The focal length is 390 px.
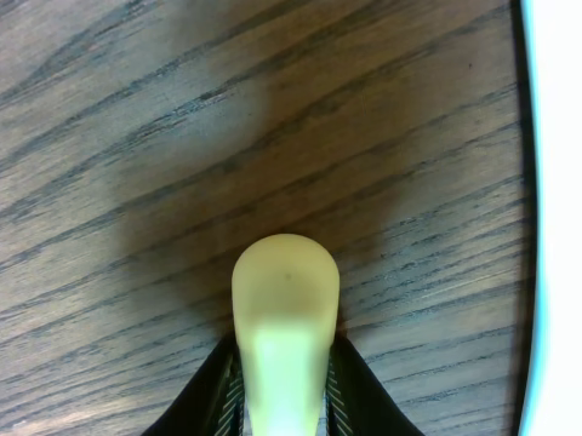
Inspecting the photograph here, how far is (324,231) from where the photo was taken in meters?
0.082

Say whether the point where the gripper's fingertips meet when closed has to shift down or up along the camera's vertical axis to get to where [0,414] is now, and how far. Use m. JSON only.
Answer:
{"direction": "down", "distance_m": 0.019}

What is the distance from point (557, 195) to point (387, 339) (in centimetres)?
4.7

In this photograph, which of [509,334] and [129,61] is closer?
[129,61]

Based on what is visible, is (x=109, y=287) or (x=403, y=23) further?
(x=109, y=287)

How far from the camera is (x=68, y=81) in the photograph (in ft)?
0.227

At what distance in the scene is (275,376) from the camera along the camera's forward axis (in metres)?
0.089

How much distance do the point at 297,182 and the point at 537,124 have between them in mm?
44

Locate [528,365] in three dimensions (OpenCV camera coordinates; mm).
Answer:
(58, 36, 98)

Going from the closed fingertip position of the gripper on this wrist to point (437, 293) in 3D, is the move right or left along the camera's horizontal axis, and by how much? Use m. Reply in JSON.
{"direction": "right", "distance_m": 0.035}

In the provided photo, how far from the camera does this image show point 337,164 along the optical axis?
0.076 meters

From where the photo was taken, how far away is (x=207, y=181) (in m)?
0.077

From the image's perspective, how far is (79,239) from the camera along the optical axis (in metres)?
0.082

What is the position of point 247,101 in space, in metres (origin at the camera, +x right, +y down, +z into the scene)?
(-0.008, -0.021, 0.071)

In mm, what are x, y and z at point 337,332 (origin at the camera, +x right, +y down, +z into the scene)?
(11, 27, 93)

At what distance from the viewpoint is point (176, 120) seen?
0.072 meters

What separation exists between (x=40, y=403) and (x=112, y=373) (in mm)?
24

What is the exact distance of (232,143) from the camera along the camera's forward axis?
74 millimetres

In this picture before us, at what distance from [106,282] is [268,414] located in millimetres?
49

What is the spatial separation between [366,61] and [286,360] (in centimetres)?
6.3

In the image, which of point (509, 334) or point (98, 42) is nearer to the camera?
point (98, 42)

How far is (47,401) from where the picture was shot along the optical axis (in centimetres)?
10.2

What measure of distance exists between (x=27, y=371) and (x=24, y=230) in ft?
0.136

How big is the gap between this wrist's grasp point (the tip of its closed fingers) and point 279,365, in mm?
8

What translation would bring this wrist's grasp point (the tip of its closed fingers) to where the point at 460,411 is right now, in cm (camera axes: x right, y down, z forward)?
(4.7, 1.6, 0.9)
